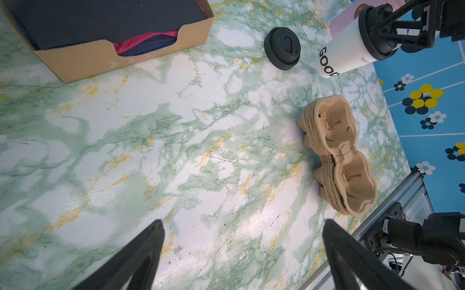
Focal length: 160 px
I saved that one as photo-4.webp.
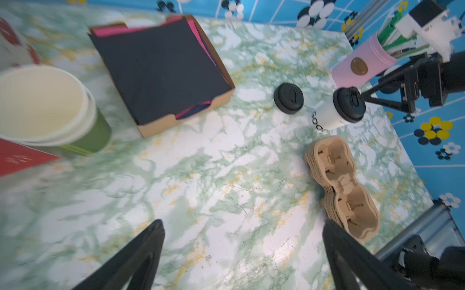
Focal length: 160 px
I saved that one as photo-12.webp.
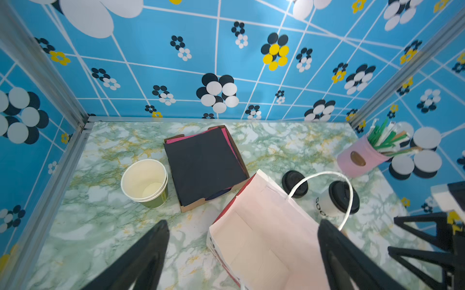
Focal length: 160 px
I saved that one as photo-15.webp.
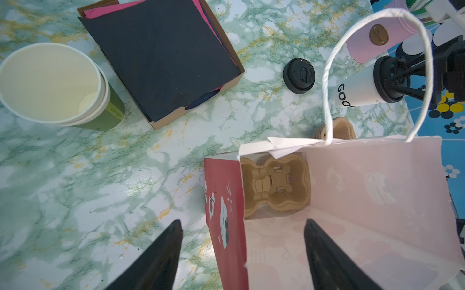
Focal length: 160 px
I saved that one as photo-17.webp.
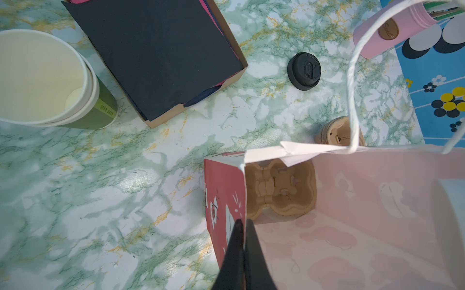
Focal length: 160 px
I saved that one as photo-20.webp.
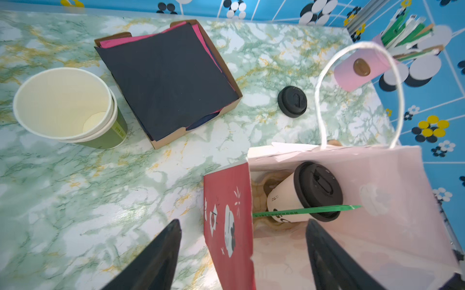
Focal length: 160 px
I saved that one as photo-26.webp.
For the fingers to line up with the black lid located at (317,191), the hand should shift 11.9 centimetres to the right.
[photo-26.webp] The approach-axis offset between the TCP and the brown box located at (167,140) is 22.0 centimetres.
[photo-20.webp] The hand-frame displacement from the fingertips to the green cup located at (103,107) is 18.6 centimetres to the left, 2.1 centimetres up and 15.1 centimetres forward.
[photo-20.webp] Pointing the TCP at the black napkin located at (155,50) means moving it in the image up.
